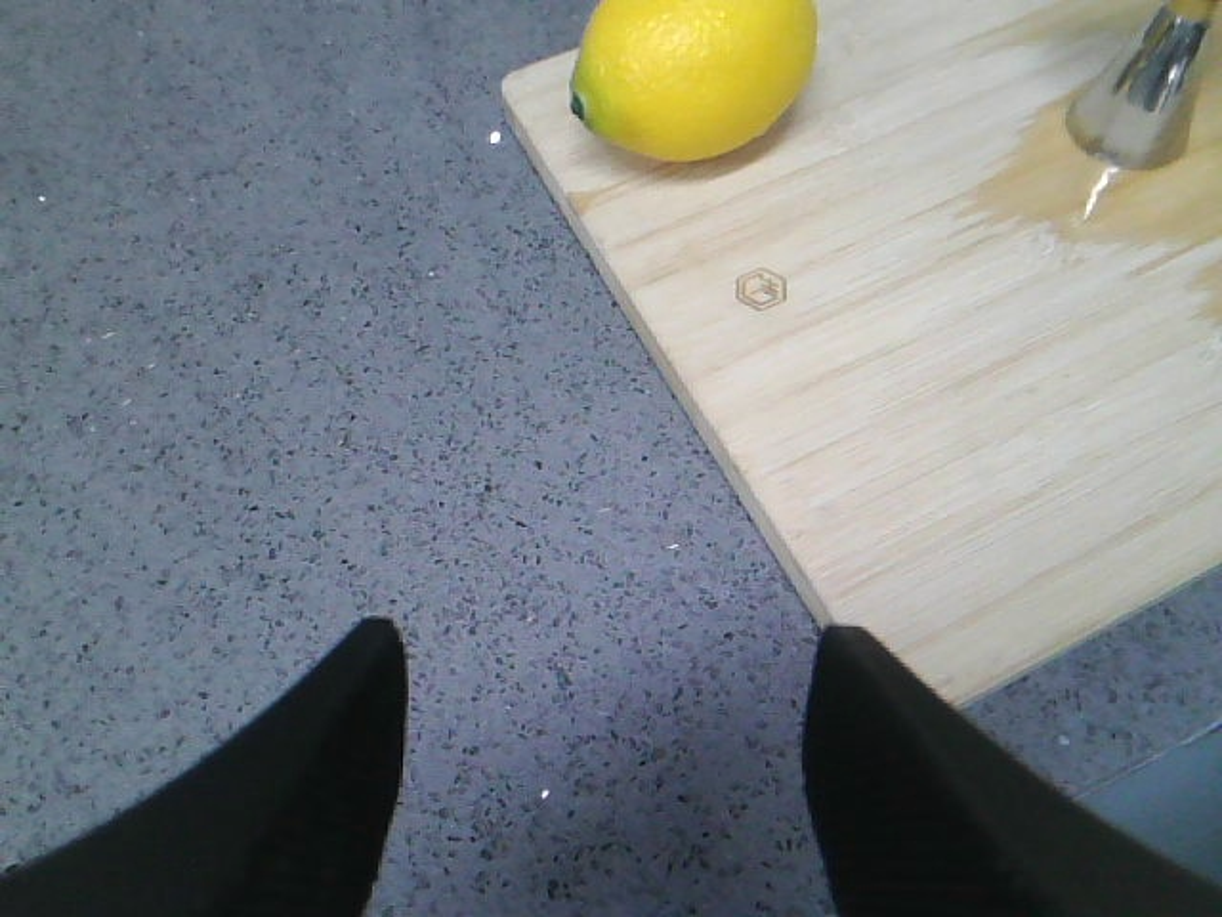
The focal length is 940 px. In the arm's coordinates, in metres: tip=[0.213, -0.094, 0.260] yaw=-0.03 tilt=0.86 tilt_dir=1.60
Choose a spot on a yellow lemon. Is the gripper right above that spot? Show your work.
Yellow lemon: pixel (680, 81)
Going straight down, the gripper lands at: (624, 819)
Offset right in the picture ~ 0.015 m
Offset up in the picture ~ 0.206 m
Picture right, in the arm's axes = (cos(yaw), sin(yaw)) = (cos(-0.03), sin(-0.03)) = (1.000, -0.030)
Picture up, in the arm's axes = (-sin(yaw), cos(yaw)) = (0.030, 1.000)
Move = offset right * picture right + offset up * picture up = 0.015 * (1.000, -0.030) + 0.206 * (0.030, 1.000) = (0.021, 0.206) m
Target = tip + move = (0.213, -0.094) + (0.021, 0.206) = (0.234, 0.112) m
Distance to move = sqrt(0.021**2 + 0.206**2) = 0.207 m
Lined up (within 0.02 m)? 0.207 >= 0.02, so no
